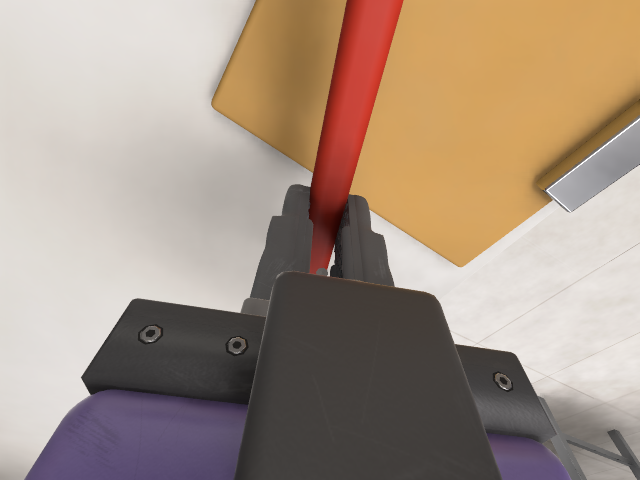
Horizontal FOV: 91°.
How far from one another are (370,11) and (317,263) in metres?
0.108

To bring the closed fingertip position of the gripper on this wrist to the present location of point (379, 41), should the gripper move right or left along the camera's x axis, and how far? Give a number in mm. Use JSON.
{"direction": "right", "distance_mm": 18}

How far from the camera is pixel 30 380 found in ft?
1.334

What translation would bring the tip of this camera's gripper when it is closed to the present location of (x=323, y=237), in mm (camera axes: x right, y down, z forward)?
(0, 12, -4)

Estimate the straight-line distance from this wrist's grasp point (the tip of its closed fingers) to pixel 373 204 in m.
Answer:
0.072

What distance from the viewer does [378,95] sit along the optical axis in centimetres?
17.6

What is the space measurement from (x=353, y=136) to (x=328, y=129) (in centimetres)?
1.0

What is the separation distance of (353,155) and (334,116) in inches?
0.69

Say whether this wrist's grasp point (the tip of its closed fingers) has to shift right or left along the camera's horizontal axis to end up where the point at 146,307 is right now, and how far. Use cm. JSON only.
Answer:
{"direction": "left", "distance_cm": 4.0}

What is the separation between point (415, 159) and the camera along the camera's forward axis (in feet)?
0.649

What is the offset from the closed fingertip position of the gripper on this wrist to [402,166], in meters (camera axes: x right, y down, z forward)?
(0.051, -0.034, 0.043)

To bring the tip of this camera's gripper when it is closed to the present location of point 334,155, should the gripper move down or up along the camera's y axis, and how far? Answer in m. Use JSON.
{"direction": "up", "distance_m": 0.021}

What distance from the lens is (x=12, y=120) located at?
0.655 feet

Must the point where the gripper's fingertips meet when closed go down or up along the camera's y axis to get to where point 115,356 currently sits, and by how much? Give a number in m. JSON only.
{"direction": "down", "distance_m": 0.036}

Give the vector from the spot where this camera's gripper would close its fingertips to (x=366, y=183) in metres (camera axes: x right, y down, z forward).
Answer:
(0.029, -0.025, 0.052)

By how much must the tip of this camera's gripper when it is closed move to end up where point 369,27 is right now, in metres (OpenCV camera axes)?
(0.014, -0.055, -0.057)

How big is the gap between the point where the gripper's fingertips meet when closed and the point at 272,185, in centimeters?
7.7

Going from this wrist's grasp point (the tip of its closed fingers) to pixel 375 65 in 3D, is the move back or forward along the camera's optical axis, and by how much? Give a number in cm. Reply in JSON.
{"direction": "back", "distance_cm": 5.0}

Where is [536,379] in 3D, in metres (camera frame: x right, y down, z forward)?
(1.332, 0.859, 1.924)

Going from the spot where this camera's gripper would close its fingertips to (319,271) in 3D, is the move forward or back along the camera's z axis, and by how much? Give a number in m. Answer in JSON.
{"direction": "back", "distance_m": 0.098}
